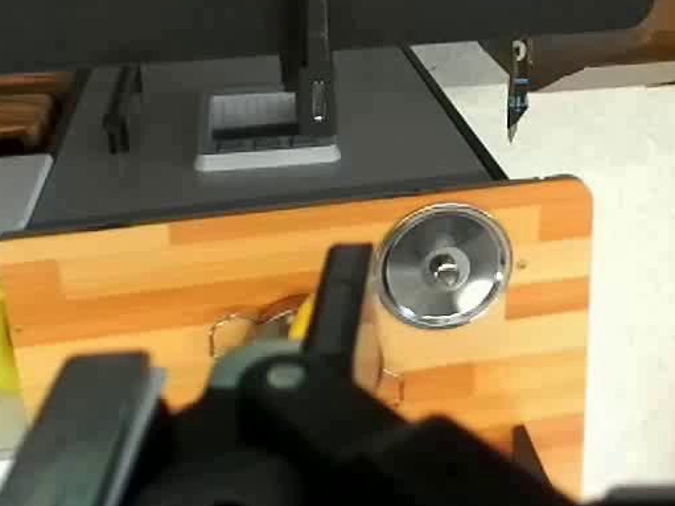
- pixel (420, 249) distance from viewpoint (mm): 652
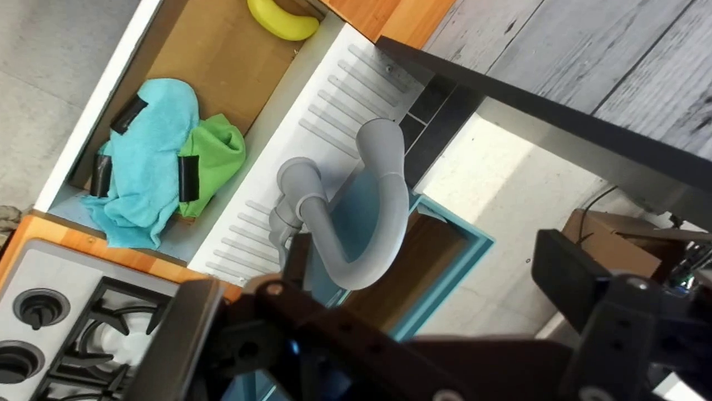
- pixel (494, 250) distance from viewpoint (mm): 1418
